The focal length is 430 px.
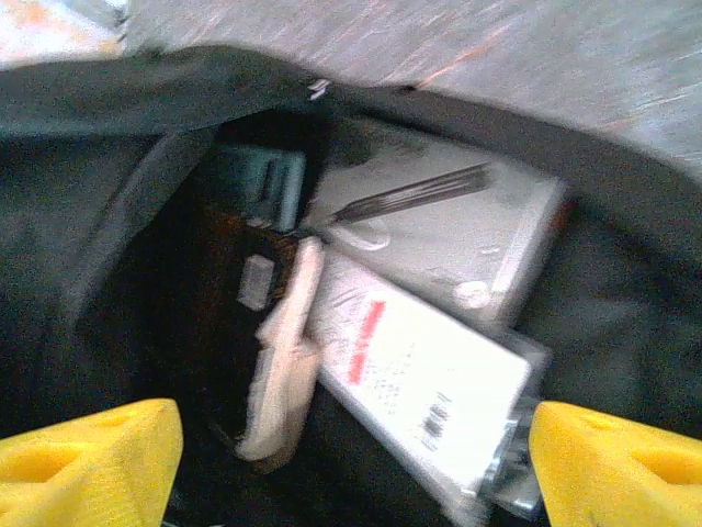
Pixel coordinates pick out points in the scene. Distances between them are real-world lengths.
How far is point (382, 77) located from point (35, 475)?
1.134ft

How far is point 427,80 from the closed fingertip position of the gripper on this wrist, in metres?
0.297

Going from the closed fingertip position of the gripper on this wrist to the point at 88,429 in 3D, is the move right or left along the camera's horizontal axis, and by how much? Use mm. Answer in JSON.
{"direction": "left", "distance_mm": 48}

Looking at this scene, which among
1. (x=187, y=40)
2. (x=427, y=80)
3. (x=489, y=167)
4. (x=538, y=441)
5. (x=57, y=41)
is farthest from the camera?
(x=57, y=41)

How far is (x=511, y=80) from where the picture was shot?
293 mm

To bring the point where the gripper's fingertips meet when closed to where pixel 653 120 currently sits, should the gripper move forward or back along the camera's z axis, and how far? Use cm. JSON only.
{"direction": "forward", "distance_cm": 15.2}

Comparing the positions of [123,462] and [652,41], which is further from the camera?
[652,41]

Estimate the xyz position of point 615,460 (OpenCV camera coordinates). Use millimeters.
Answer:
(40, 31, 66)

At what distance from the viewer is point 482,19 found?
0.311 meters

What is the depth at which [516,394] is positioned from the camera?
7.23 inches

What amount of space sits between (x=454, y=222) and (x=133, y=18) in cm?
61.7

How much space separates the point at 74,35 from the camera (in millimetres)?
627

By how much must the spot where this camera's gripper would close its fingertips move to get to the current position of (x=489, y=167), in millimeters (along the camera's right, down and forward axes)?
(68, -82, 126)

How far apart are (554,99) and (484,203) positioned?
4.55 inches

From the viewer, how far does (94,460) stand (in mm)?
66

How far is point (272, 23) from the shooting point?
43.6 centimetres

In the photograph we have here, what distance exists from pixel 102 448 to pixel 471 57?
32.7 centimetres

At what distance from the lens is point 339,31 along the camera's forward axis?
385mm

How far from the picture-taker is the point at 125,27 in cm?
64.4

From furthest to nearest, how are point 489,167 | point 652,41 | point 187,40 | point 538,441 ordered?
point 187,40 > point 652,41 > point 489,167 > point 538,441

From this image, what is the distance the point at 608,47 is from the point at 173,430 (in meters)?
0.310

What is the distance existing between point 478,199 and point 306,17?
0.299m

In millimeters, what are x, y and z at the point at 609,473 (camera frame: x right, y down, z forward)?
(40, 33, 66)

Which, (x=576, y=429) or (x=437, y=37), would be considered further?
(x=437, y=37)

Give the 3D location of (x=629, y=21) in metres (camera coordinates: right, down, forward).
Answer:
(0.167, -0.145, 0.259)

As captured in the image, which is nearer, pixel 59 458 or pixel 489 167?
pixel 59 458

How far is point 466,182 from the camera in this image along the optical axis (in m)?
0.224
